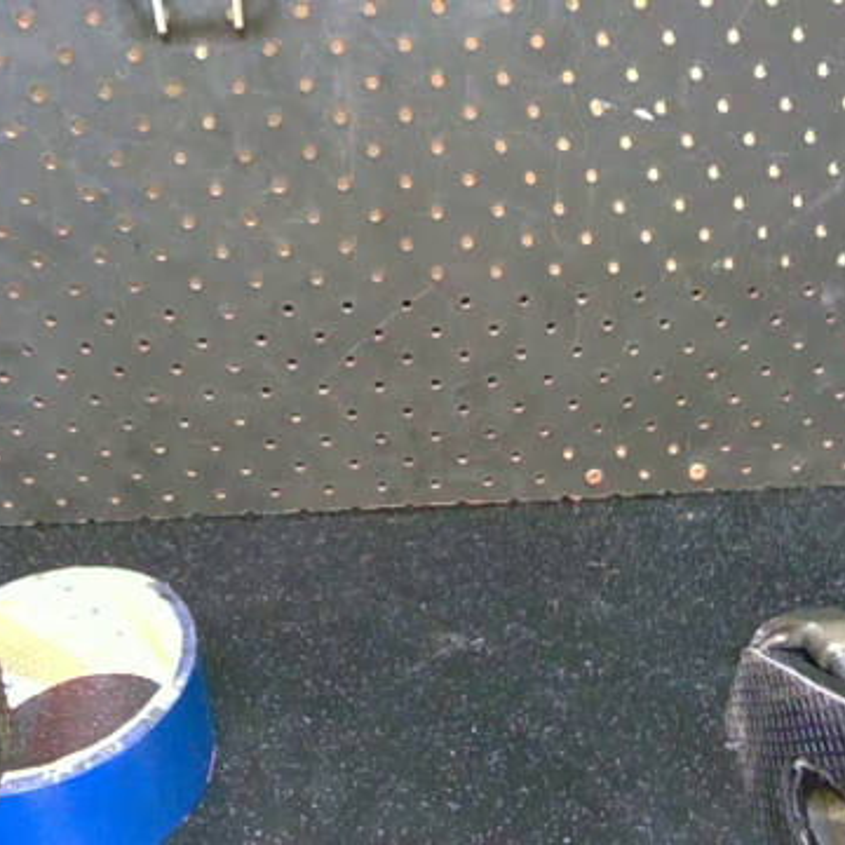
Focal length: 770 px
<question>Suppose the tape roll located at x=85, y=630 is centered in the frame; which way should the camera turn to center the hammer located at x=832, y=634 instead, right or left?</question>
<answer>right</answer>
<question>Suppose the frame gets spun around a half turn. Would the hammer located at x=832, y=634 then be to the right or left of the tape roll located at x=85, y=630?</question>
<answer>left</answer>
